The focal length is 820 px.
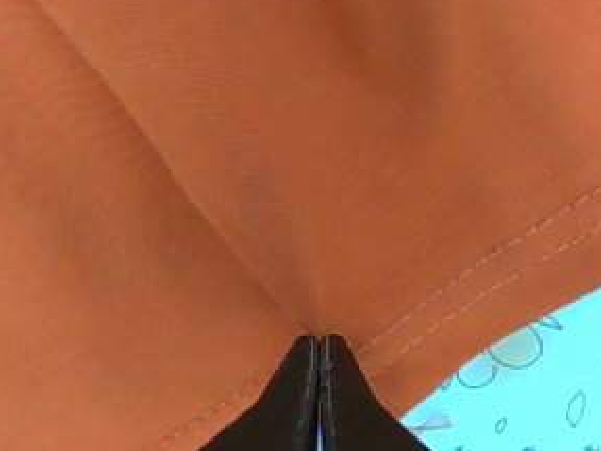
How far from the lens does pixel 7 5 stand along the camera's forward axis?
138mm

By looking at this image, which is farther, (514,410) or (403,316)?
(514,410)

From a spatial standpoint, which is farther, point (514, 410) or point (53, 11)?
point (514, 410)

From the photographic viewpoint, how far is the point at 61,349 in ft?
0.546

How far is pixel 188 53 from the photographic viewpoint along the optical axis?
0.452 ft

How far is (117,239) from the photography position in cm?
15.6

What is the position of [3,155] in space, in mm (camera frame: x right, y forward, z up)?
(-53, 148, 12)

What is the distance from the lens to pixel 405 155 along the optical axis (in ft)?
0.478

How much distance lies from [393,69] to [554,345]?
75 mm

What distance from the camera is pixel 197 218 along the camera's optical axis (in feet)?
0.504

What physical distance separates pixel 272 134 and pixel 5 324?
0.067 meters

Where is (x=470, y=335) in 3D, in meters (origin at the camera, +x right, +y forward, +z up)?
(0.032, 0.153, -0.021)

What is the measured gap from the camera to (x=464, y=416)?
7.20 inches

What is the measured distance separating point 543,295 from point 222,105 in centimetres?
6.7

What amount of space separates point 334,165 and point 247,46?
2.6 cm

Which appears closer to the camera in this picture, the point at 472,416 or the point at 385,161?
the point at 385,161

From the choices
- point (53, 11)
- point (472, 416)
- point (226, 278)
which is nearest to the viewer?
point (53, 11)

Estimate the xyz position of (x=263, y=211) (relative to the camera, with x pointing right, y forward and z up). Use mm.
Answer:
(-7, 149, 2)

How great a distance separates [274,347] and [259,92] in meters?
0.053

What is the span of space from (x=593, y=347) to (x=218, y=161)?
0.093 meters

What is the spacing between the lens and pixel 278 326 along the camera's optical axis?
0.162 m

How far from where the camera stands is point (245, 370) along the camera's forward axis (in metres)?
0.167

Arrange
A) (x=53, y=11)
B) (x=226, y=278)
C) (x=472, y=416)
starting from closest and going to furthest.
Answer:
(x=53, y=11) < (x=226, y=278) < (x=472, y=416)
